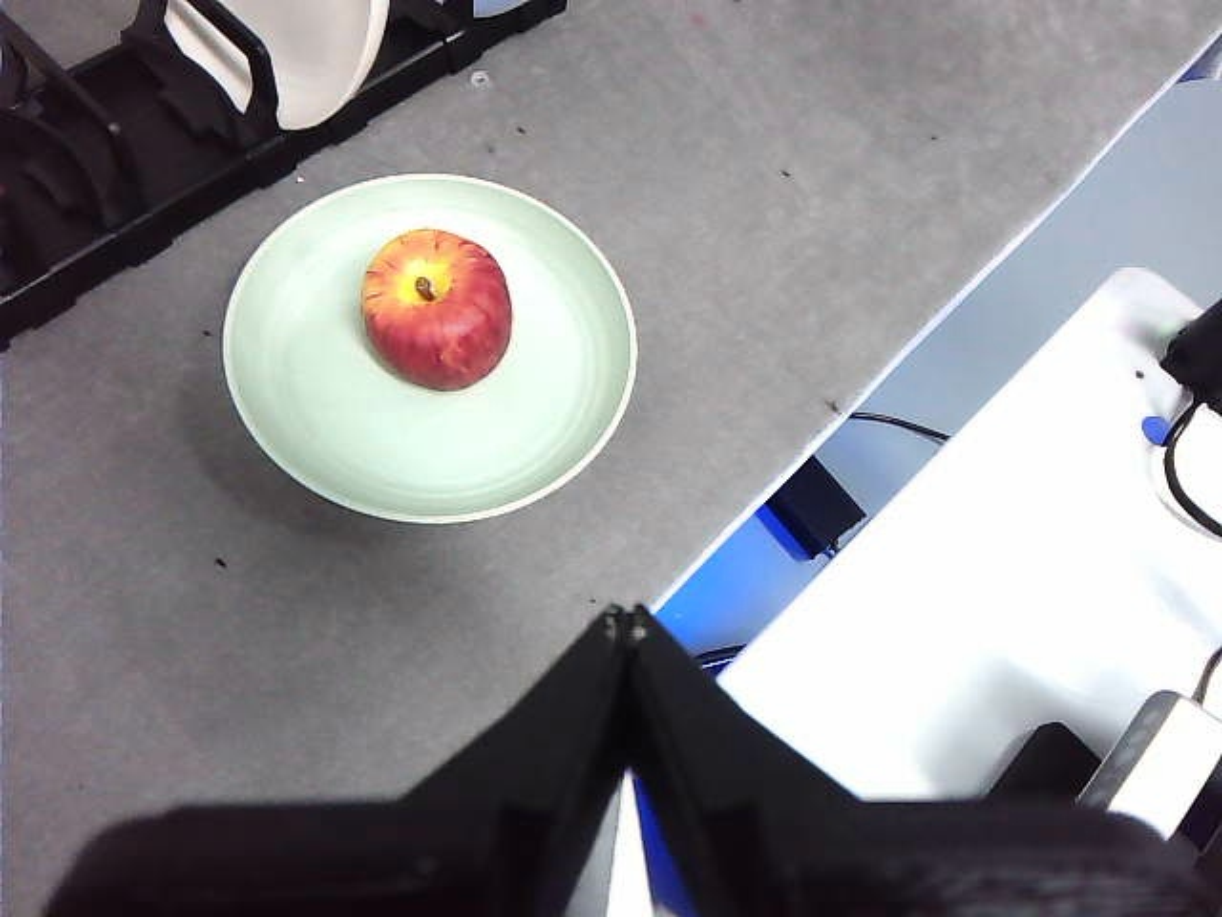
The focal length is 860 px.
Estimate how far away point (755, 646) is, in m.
0.420
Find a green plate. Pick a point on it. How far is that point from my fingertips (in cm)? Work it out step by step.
Where the fingertips would meet: at (624, 634), depth ~ 13.3 cm
Green plate: at (388, 447), depth ~ 42.6 cm
Ahead = object depth - fingertip depth = 42.6 - 13.3 = 29.3 cm
Right of the fingertips ~ -11.6 cm
Down from the fingertips ~ -3.3 cm
Straight-line distance = sqrt(ahead**2 + right**2 + down**2) = sqrt(29.3**2 + (-11.6)**2 + (-3.3)**2) = 31.7 cm
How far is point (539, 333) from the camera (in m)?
0.459
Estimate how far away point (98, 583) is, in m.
0.387
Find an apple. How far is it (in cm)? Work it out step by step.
Position in the image: (434, 295)
Edges: (436, 230), (436, 388)
Apparent size = 388 - 230 = 158 px
Actual size ~ 7.6 cm
Depth = focal length * actual size / apparent size = 860 * 7.6 / 158 = 41.4 cm
